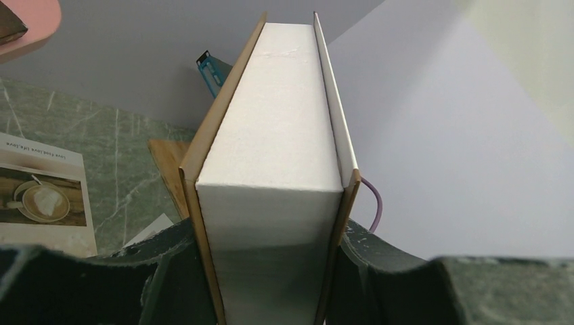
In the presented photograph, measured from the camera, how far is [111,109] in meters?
0.77

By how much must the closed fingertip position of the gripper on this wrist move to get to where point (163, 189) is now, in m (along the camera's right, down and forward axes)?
(-0.315, 0.050, 0.614)

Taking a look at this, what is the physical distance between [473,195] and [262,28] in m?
0.74

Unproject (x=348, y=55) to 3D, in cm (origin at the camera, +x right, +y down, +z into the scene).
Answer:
(19.4, -34.1, 91.1)

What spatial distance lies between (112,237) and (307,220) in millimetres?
629

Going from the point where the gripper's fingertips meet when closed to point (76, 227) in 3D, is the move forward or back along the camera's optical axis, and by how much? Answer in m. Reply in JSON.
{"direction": "forward", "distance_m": 0.335}

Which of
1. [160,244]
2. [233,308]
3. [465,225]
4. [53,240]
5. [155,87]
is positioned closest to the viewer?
[160,244]

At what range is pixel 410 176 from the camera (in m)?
0.79

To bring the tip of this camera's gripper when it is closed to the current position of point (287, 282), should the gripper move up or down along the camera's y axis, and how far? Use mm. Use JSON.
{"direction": "down", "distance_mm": 21}

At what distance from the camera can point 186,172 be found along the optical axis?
0.07m

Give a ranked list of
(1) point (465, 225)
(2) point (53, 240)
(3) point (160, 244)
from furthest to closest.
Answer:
1. (1) point (465, 225)
2. (2) point (53, 240)
3. (3) point (160, 244)

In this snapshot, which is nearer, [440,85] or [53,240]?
[53,240]

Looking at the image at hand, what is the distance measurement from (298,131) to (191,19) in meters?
0.68

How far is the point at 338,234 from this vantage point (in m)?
0.09

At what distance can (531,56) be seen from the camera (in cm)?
71.5

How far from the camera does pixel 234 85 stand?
113mm

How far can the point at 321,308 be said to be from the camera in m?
0.10

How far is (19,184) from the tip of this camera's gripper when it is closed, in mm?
500

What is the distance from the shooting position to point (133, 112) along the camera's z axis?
82.5 centimetres

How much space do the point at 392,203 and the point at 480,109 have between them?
329 mm

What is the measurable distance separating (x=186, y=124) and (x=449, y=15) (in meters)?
0.86

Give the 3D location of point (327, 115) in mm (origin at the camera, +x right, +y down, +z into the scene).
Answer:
(14, -17, 100)

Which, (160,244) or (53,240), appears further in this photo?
(53,240)

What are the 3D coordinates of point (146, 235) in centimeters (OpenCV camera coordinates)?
(-28.9, 14.8, 60.0)

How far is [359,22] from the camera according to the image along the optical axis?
908 mm

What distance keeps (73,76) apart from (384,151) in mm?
790

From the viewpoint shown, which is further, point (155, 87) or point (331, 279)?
point (155, 87)
